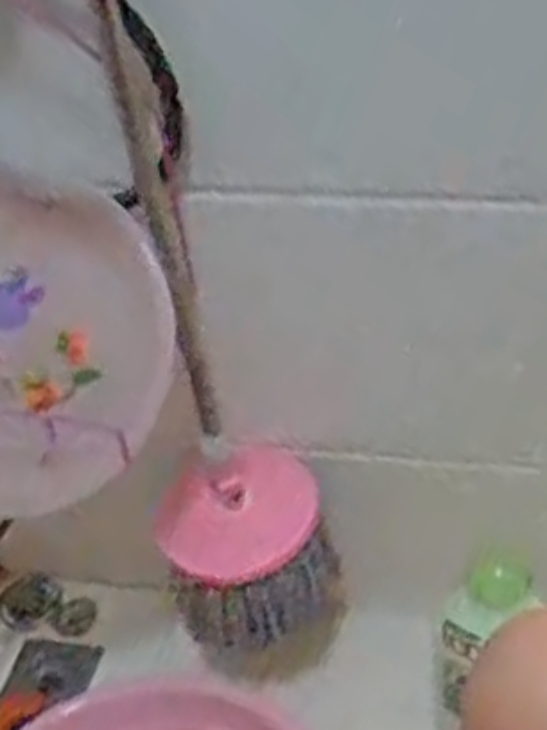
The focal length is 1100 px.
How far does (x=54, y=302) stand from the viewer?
3.358 ft

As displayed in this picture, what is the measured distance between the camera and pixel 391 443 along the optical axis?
1.09m

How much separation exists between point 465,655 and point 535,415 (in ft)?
0.80

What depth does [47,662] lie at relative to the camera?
1.30 metres

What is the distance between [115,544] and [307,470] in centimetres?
35.2

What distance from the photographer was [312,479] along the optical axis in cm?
110.7

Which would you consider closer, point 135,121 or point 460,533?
point 135,121

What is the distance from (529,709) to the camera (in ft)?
2.14

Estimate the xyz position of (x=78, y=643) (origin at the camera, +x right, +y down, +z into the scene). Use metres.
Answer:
(-0.233, 0.333, 1.316)

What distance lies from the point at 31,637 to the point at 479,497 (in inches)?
21.76

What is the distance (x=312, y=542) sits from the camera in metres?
1.15

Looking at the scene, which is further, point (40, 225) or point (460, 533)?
point (460, 533)

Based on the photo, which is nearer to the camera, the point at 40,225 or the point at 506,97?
the point at 506,97

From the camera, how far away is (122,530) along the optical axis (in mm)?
1332

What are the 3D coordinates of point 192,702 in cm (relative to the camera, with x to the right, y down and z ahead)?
(-8.2, 33.8, 108.8)

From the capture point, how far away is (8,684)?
4.186ft

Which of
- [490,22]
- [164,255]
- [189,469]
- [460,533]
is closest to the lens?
[490,22]

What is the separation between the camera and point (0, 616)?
1297mm

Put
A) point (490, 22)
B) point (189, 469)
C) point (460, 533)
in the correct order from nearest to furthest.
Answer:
point (490, 22) < point (189, 469) < point (460, 533)

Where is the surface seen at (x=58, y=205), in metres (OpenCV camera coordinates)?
(-0.179, -0.132, 0.975)

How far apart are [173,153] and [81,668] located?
27.55 inches

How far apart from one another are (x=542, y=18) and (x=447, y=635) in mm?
531

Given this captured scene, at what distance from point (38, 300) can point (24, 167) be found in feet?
0.40
